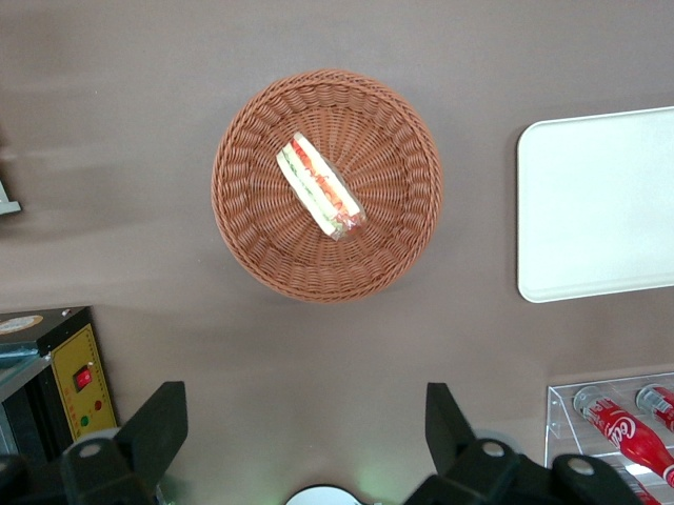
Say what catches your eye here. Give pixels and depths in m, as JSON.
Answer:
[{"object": "round reddish-brown wicker basket", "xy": [253, 210], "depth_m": 0.562}, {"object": "cream tray", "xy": [600, 205], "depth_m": 0.595}, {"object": "yellow panel", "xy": [79, 384], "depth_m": 0.545}]

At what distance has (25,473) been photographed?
10.2 centimetres

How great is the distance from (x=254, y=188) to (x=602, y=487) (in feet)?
1.70

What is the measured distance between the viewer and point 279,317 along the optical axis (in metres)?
0.62

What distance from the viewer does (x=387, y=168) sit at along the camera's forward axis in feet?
1.82

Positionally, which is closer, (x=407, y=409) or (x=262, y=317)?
(x=262, y=317)

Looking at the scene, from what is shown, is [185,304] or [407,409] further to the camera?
[407,409]

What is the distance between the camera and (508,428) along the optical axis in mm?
686

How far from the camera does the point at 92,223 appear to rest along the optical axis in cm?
56.8

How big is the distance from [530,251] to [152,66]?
1.914ft

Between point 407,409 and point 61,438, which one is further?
point 407,409

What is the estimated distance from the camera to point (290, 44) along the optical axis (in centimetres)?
52.4

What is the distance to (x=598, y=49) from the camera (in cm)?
54.4

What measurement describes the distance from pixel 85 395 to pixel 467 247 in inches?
22.70

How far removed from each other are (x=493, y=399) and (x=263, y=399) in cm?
37.5

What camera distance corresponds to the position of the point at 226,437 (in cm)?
66.3

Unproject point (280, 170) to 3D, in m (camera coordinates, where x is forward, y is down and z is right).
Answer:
(0.545, -0.116, -0.079)

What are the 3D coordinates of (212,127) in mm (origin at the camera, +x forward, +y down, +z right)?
(544, -174, -171)
